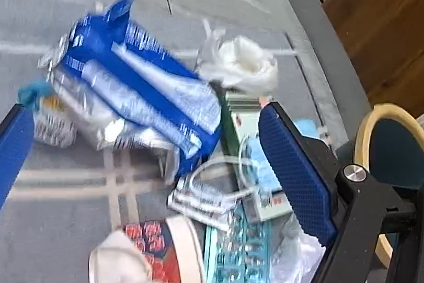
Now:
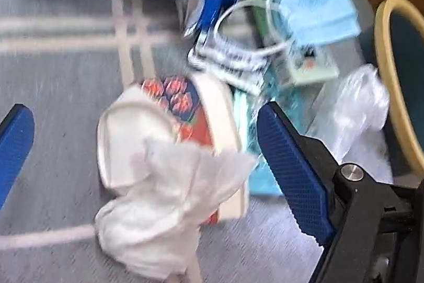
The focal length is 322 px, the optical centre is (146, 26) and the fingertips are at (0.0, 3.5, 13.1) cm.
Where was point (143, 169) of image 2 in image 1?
out of view
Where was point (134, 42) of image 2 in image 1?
[121, 191]
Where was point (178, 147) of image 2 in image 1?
out of view
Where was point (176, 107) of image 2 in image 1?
[152, 247]
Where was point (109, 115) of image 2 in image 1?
[98, 252]
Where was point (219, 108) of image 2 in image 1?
[187, 246]
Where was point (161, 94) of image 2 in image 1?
[140, 236]
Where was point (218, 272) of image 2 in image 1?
out of view
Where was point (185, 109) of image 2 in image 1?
[159, 248]
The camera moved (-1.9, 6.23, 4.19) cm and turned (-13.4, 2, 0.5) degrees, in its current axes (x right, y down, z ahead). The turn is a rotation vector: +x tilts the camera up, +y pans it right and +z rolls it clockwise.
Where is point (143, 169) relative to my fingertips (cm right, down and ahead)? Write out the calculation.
Match in image 1: out of view, so can't triangulate
Depth by eye ≈ 14.5 cm
Right of the camera ≈ -0.2 cm
Down from the camera ≈ 6.9 cm
Offset = (right, down, depth) − fingertips = (-0.2, 6.9, 14.5) − (0.0, 3.5, 13.1) = (-0.2, 3.4, 1.4) cm
Would closing now pinch that exact spot? no
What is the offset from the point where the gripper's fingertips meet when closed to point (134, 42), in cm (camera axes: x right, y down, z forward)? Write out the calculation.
Match in image 1: (121, 191)
Lens distortion: too large to triangulate
Depth by eye ≈ 21.1 cm
Right of the camera = (x − centre x) × depth / focal length = (134 − 146) × 21.1 / 322 = -0.8 cm
Down from the camera = (y − centre y) × depth / focal length = (42 − 26) × 21.1 / 322 = 1.0 cm
Offset = (right, down, depth) − fingertips = (-0.8, 1.0, 21.1) − (0.0, 3.5, 13.1) = (-0.8, -2.5, 8.0) cm
Would closing now pinch that exact spot? no
